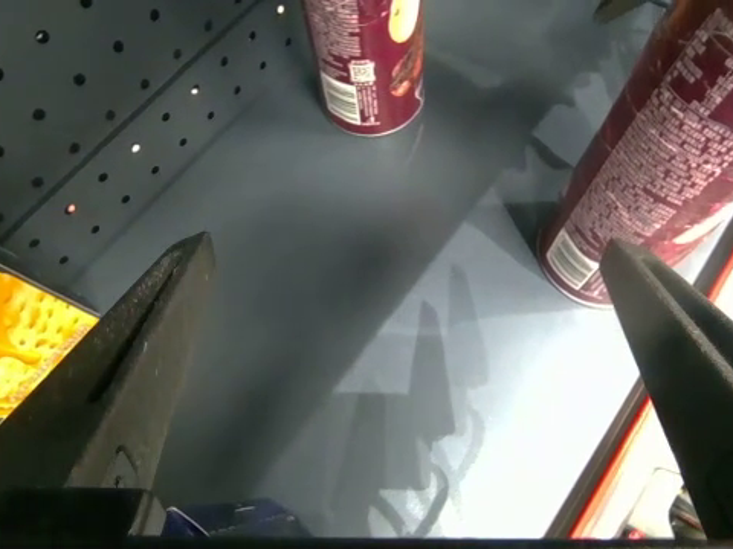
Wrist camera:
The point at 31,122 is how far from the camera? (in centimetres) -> About 22.4 centimetres from the camera.
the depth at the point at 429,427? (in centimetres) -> Around 24.2 centimetres.
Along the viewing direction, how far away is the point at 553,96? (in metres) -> I'd estimate 0.322 metres.
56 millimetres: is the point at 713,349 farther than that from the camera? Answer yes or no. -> yes
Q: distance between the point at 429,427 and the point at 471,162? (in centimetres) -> About 16.0 centimetres apart.
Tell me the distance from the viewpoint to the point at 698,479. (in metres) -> 0.086 metres, roughly.
